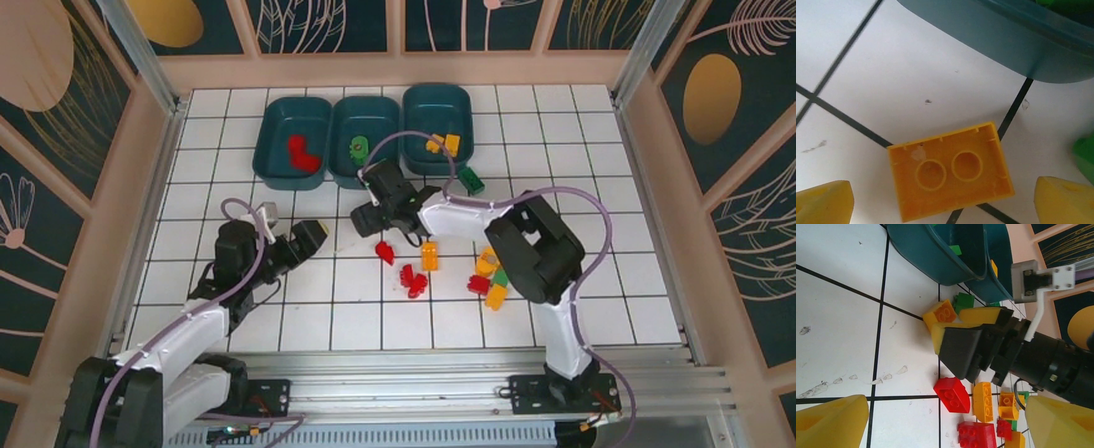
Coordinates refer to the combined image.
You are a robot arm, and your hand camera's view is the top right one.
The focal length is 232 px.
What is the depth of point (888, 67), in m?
0.132
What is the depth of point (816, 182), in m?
0.122
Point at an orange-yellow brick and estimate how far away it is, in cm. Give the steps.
Pixel: (949, 171)
Edges: (895, 185), (1004, 158)
Apparent size = √((1004 - 895)² + (185 - 158)²) = 112 px
True size ≈ 4.7 cm
Depth = focal length · true size / apparent size = 232 · 4.7 / 112 = 9.7 cm
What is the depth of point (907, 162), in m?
0.102
